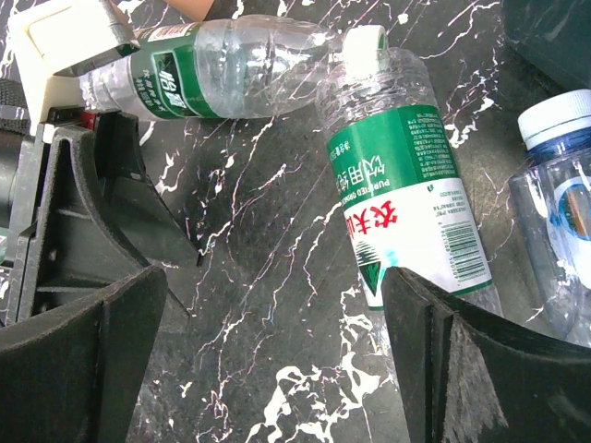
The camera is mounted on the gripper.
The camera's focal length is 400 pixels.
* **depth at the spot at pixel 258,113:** 27 cm
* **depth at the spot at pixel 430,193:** 19 cm
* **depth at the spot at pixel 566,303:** 20 cm
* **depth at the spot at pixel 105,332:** 10 cm
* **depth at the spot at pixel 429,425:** 10 cm
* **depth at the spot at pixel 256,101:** 26 cm
